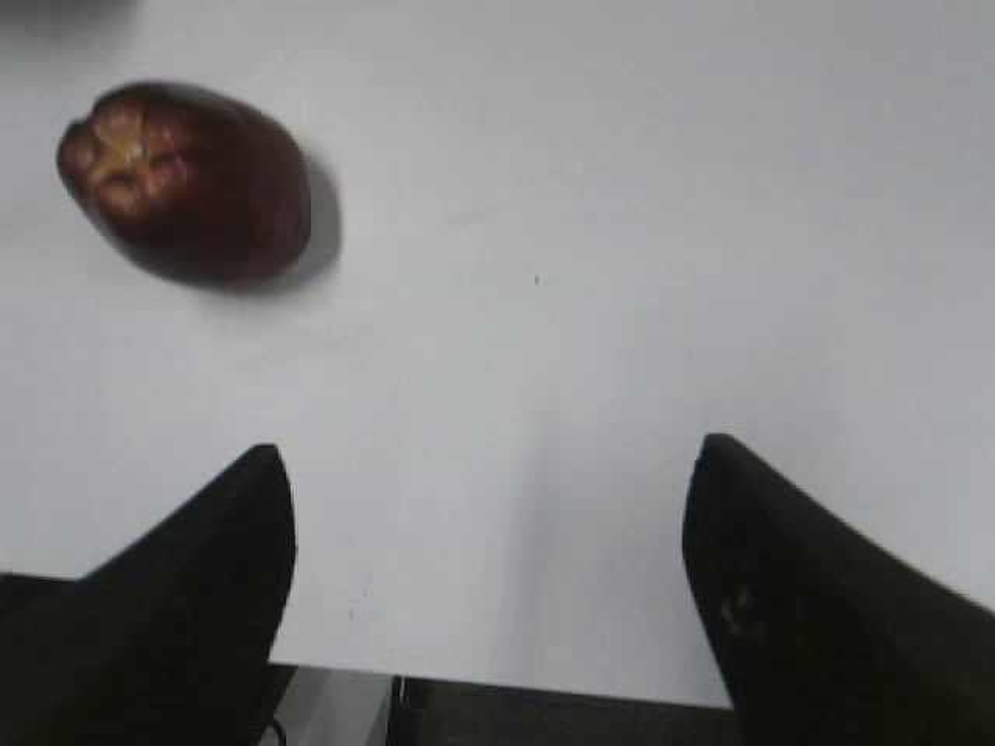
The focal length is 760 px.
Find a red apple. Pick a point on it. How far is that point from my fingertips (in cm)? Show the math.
Where the fingertips would meet: at (493, 504), depth ≈ 12.1 cm
Red apple: at (188, 177), depth ≈ 24.4 cm
Ahead = object depth - fingertip depth = 24.4 - 12.1 = 12.3 cm
Right of the fingertips ≈ -9.8 cm
Down from the fingertips ≈ -7.8 cm
Distance = √(ahead² + right² + down²) = √(12.3² + (-9.8)² + (-7.8)²) = 17.6 cm
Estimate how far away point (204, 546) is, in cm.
8.8
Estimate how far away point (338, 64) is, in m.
0.317
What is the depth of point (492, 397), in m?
0.310
